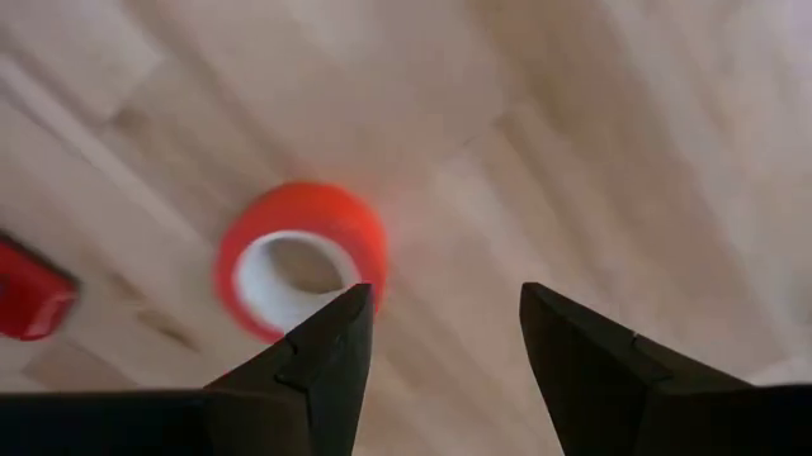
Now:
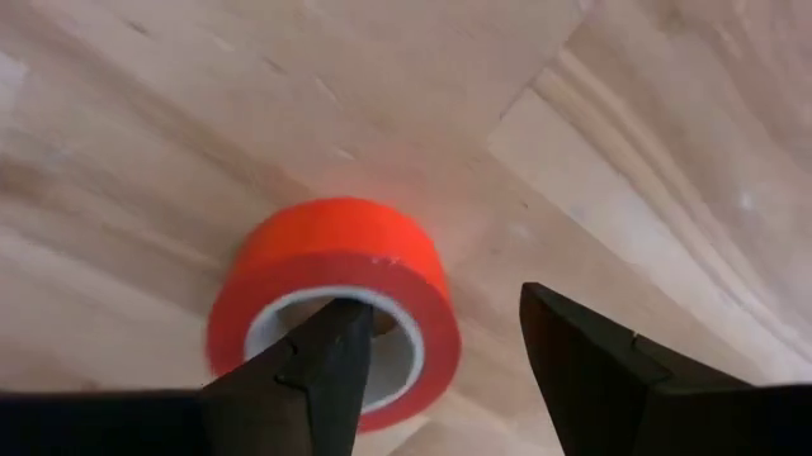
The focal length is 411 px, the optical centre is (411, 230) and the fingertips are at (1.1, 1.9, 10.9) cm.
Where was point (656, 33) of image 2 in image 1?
[549, 130]
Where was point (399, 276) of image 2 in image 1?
[354, 239]
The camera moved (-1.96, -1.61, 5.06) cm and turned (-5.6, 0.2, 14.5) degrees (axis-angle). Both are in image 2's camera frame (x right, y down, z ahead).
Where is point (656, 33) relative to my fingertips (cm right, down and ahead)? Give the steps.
Match in image 1: (549, 130)
Lens distortion: small
With the camera's turn undone = (549, 130) rotated by (5.6, -0.2, -14.5) degrees = (516, 54)
Parallax in x = 516 - 656 = -140 px
Pixels from centre = 516 - 411 = 105 px
Depth = (focal length × move right - pixels from centre × move ahead) / parallax = (411 × (-1.96) - 105 × 5.06) / (-140) = (-805.56 - 531.3) / (-140) = -1336.86 / (-140) = 9.5 cm
Right of the camera = (x - centre x) × depth / focal length = (656 - 411) × 9.5 / 411 = 5.7 cm
Down from the camera = (y - centre y) × depth / focal length = (33 - 230) × 9.5 / 411 = -4.6 cm
From the fingertips = (right, down, depth) - fingertips = (5.7, -4.6, 9.5) - (1.1, 1.9, 10.9) = (4.6, -6.5, -1.4) cm
Between the fingers? no
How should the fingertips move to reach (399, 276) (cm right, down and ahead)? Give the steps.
Match in image 1: (354, 239)
Lens distortion: small
With the camera's turn undone = (354, 239) rotated by (5.6, -0.2, -14.5) degrees = (352, 213)
Parallax in y = 213 - 276 = -63 px
Pixels from centre = 213 - 230 = -17 px
Depth = (focal length × move down - pixels from centre × move ahead) / parallax = (411 × (-1.61) - (-17) × 5.06) / (-63) = (-661.71 - (-86.02)) / (-63) = -575.69 / (-63) = 9.1 cm
Right of the camera = (x - centre x) × depth / focal length = (399 - 411) × 9.1 / 411 = -0.3 cm
Down from the camera = (y - centre y) × depth / focal length = (276 - 230) × 9.1 / 411 = 1.0 cm
From the fingertips = (right, down, depth) - fingertips = (-0.3, 1.0, 9.1) - (1.1, 1.9, 10.9) = (-1.4, -0.9, -1.8) cm
Between the fingers? maybe
